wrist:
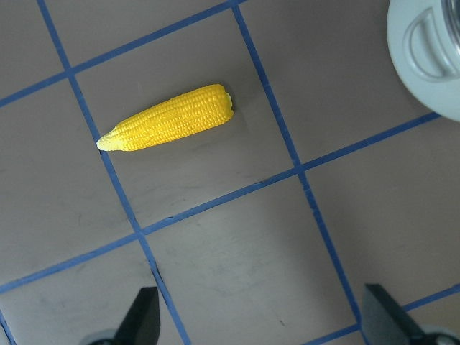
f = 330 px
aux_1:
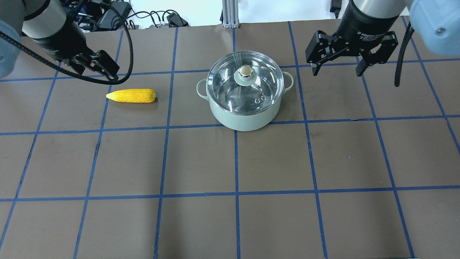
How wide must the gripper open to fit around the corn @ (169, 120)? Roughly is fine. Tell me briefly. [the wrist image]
I'd say 0.05 meters.

